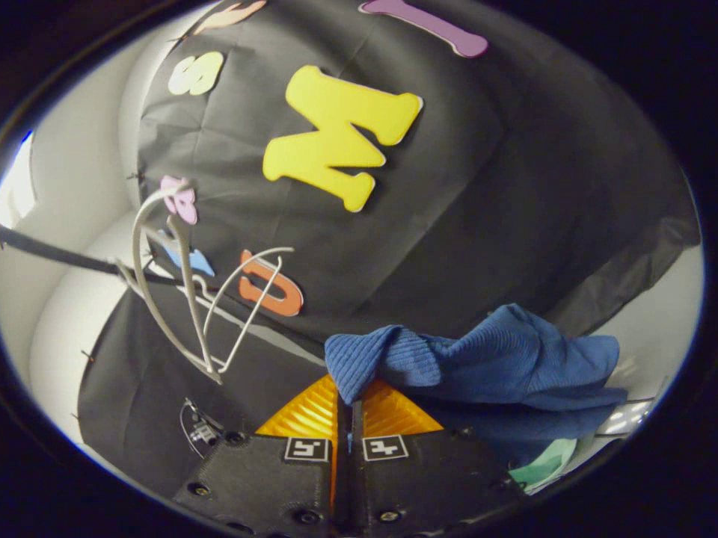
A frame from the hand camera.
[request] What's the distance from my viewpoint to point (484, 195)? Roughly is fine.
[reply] approx. 45 centimetres
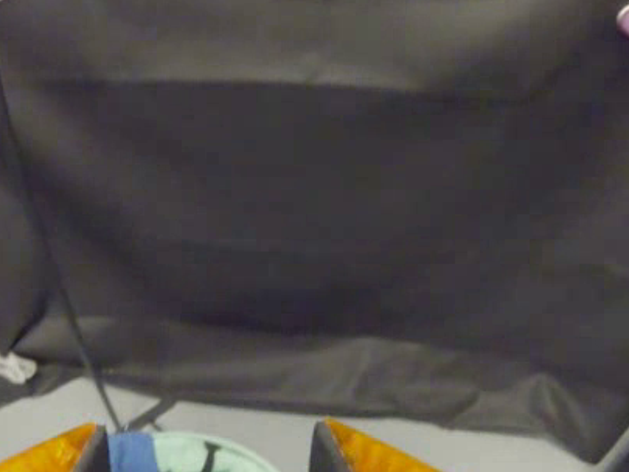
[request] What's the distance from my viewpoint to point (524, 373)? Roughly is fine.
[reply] approx. 79 centimetres
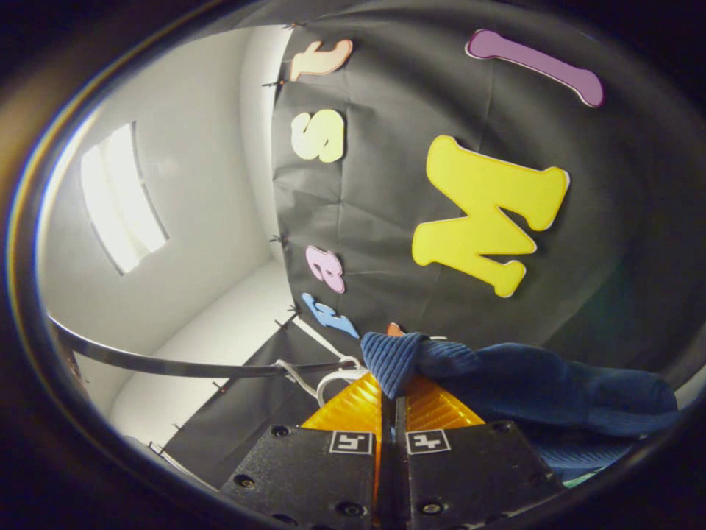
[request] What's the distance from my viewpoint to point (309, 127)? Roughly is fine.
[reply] approx. 69 centimetres
